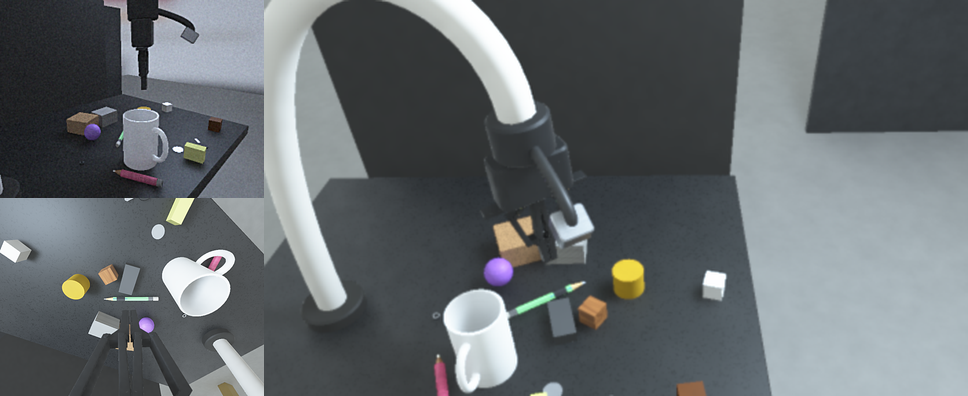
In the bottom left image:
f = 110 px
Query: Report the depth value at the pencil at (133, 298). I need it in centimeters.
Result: ~28.4 cm.
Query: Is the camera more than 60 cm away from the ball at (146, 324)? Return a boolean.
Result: False
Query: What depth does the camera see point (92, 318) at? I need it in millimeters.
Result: ~329 mm.
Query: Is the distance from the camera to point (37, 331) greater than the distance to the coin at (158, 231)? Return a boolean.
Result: True
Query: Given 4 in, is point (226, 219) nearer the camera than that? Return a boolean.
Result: False
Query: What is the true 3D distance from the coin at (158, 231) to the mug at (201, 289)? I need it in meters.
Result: ~0.140 m.
